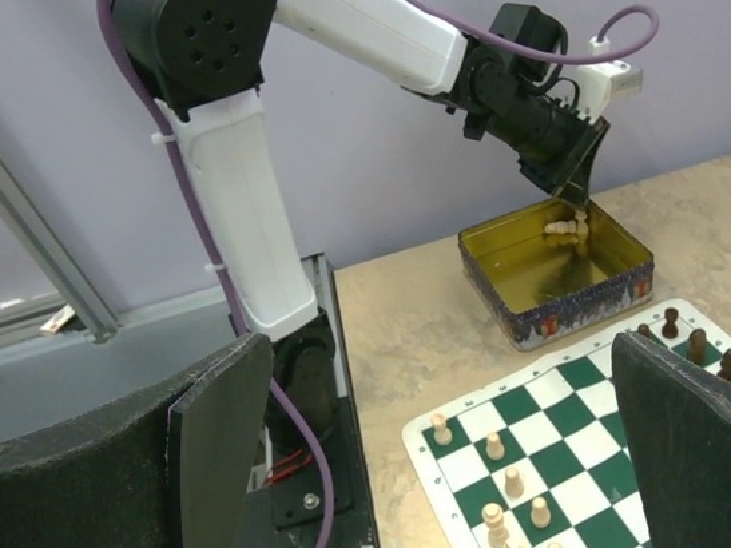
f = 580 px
Operator: How far does the camera sit from the surface at [358, 377]?
Robot: approx. 64 centimetres
Operator: How far does the camera sit from the surface at [465, 541]?
Robot: approx. 46 centimetres
Operator: How far does the camera sit from the surface at [473, 147]?
Robot: approx. 76 centimetres
